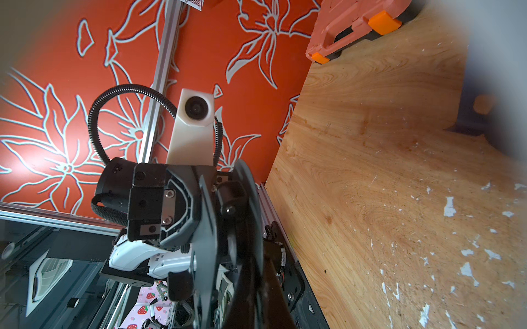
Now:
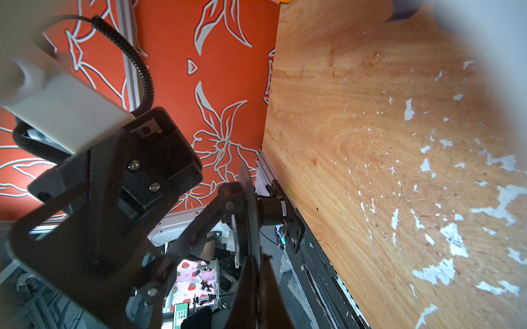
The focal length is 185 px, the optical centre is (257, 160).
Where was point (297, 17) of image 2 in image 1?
[329, 78]
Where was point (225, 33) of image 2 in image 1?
[256, 71]
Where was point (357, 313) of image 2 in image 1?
out of view
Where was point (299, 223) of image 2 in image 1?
[299, 279]
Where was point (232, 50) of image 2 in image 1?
[259, 87]
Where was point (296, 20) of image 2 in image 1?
[327, 81]
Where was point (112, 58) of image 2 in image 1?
[144, 64]
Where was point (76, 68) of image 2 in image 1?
[106, 64]
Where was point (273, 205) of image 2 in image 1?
[273, 250]
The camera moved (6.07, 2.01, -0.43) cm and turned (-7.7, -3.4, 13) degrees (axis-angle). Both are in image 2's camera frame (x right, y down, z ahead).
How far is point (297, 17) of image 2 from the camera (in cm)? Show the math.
Match in image 1: (329, 78)
Lens distortion: small, but non-square pixels can throw off triangulation
Depth ~ 42.8 cm
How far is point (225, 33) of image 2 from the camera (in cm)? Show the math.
Match in image 1: (256, 71)
Lens distortion: small, but non-square pixels can throw off triangulation
Depth ~ 57.5 cm
